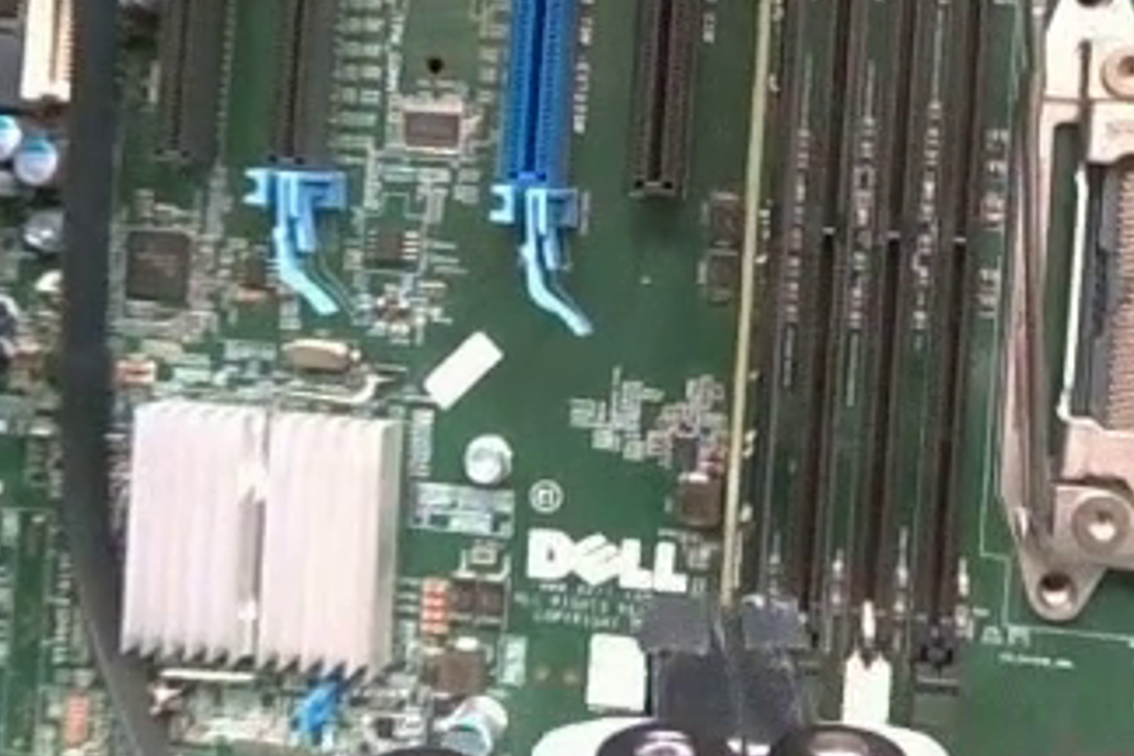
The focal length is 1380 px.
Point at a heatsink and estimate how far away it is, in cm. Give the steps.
Position in the image: (260, 537)
Edge pixels: (126, 529), (392, 544)
Apparent size = √((392 - 126)² + (544 - 529)²) = 266 px
Physical size ≈ 4.5 cm
Distance = focal length · physical size / apparent size = 1380 · 4.5 / 266 = 23.3 cm
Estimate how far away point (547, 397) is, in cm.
23.0
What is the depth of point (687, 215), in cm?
22.7
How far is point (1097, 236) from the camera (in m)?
0.215
